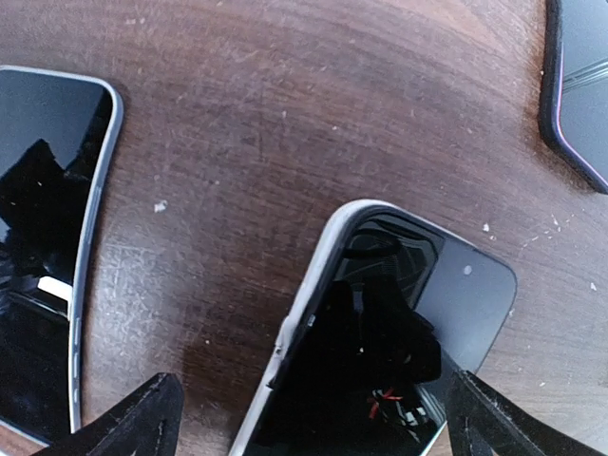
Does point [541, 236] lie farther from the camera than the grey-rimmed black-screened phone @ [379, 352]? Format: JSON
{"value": true}
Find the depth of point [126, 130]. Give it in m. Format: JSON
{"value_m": 0.092}
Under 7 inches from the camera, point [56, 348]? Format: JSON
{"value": true}
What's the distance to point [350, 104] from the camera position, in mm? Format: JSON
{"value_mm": 104}
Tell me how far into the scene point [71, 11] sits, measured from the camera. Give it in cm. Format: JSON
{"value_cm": 8.2}
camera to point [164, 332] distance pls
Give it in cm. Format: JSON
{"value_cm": 9.8}
